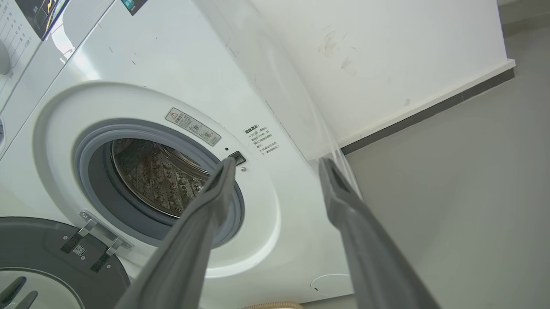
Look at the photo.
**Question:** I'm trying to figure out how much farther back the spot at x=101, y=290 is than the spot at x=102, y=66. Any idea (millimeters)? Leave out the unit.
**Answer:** 186

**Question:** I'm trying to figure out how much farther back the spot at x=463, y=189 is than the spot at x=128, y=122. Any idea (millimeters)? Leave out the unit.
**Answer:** 236

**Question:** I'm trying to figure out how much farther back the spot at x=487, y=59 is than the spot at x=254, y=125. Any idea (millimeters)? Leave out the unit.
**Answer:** 416

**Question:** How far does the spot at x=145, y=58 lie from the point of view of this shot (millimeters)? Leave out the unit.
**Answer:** 253

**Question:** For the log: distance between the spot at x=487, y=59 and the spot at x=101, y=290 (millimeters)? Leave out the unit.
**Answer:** 1331

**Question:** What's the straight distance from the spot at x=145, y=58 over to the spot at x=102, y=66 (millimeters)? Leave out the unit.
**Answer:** 65

